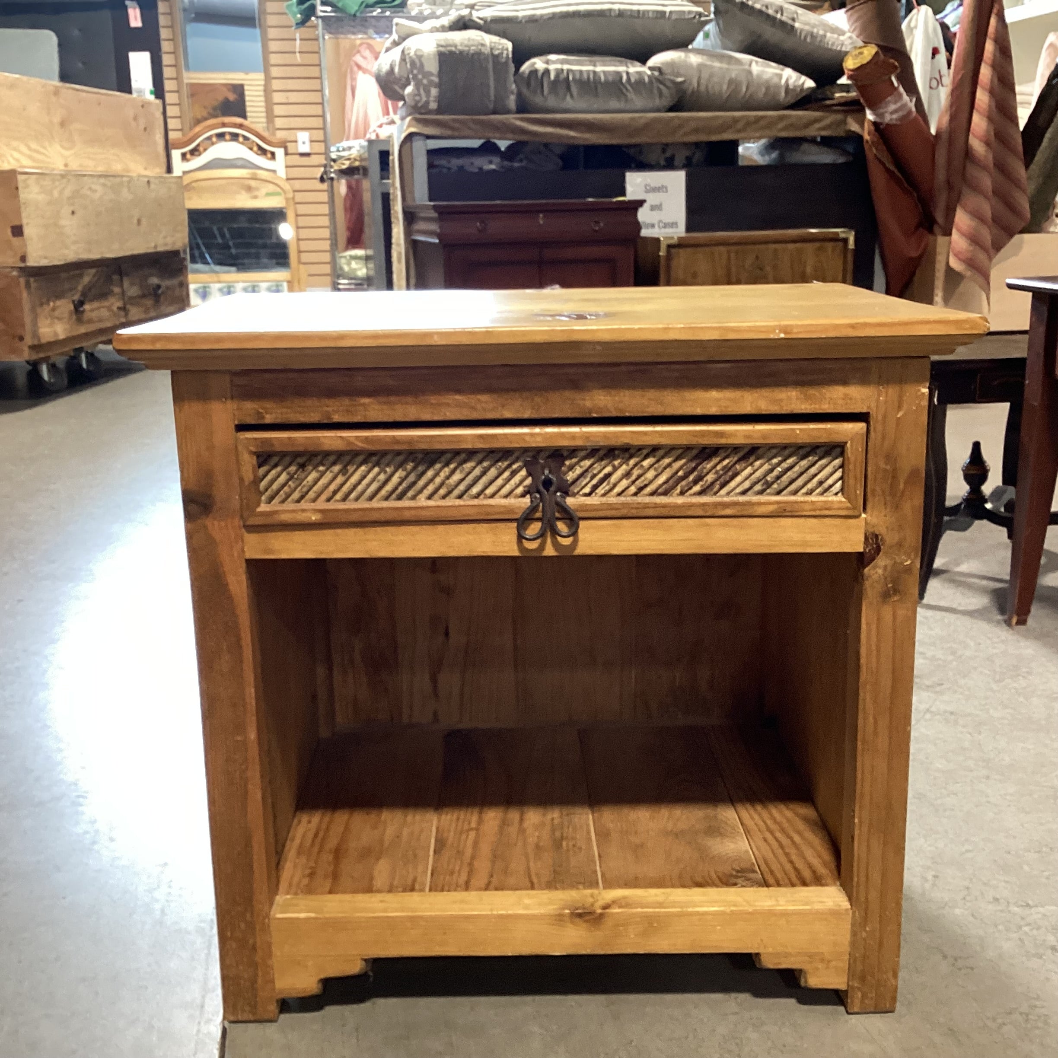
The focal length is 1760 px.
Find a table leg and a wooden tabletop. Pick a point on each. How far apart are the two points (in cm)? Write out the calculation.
Table leg: pixel (884, 689), depth ≈ 140.5 cm
Wooden tabletop: pixel (546, 328), depth ≈ 133.4 cm
Difference in the image plane ≈ 38.8 cm
Depth difference = 140.5 - 133.4 = 7.1 cm
Straight-line distance = √(difference in the image plane² + depth difference²) = √(38.8² + 7.1²) = 39.4 cm
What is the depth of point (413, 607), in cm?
164.4
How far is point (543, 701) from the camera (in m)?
1.68
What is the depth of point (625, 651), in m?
1.66
